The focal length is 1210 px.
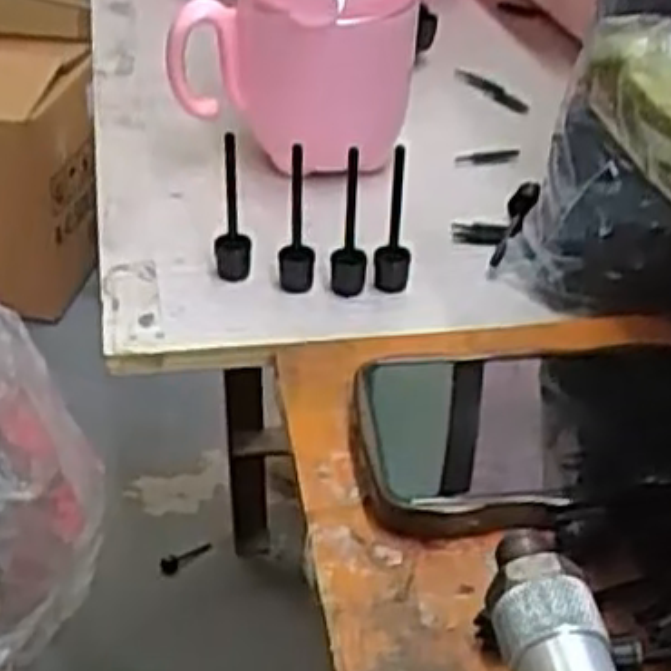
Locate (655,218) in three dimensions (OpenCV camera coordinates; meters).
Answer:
(0.122, -0.044, 0.461)

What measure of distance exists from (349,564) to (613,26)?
183 mm

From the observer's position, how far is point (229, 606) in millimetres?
1302

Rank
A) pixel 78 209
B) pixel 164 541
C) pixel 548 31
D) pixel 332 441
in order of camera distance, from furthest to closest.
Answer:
1. pixel 78 209
2. pixel 164 541
3. pixel 548 31
4. pixel 332 441

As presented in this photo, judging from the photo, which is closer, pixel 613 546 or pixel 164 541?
pixel 613 546

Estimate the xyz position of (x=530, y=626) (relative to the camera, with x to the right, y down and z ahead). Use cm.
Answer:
(4.3, 6.5, 26.6)

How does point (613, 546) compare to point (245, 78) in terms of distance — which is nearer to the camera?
point (613, 546)

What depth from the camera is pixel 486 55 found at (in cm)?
69.2

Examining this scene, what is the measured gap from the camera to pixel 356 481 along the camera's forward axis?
40.8cm

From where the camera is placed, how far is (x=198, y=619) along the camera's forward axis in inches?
51.25

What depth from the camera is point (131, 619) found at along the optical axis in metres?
1.306

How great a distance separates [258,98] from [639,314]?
0.200m

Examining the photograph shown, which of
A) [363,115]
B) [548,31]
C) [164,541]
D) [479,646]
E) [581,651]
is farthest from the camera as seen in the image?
[164,541]

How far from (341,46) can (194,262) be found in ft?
0.369

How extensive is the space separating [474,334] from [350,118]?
0.138m

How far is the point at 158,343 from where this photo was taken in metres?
0.472

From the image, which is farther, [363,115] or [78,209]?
[78,209]

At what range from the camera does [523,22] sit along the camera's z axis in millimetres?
726

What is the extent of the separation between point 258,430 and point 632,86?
3.190 ft

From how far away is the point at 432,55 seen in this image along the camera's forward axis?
2.189 feet

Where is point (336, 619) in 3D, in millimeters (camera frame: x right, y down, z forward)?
(0, 85, 360)

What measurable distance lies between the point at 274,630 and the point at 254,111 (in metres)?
0.839

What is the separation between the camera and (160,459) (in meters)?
1.525
